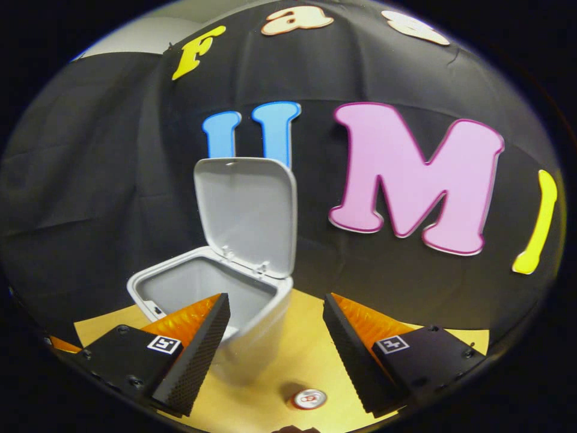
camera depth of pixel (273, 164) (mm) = 227
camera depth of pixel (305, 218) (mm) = 471
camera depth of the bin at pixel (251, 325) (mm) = 189
